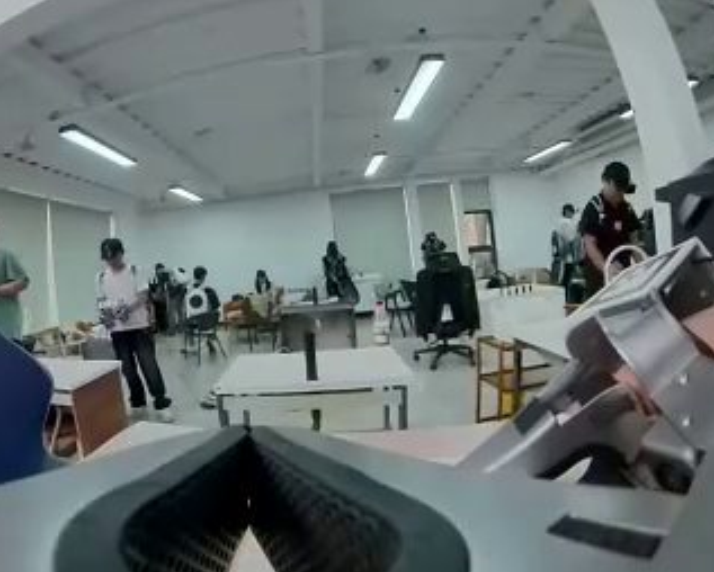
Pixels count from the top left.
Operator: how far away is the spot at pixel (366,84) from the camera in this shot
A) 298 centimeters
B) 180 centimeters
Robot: A
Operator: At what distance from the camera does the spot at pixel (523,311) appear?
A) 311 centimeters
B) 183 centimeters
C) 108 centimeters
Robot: B
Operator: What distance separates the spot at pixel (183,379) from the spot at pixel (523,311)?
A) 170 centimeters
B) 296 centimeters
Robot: B
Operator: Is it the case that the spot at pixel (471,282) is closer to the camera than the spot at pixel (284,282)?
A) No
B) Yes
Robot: B
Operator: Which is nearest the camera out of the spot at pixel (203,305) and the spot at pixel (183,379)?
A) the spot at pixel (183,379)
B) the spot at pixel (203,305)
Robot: A
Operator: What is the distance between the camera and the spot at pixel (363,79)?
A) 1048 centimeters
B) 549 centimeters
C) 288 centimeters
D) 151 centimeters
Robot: C
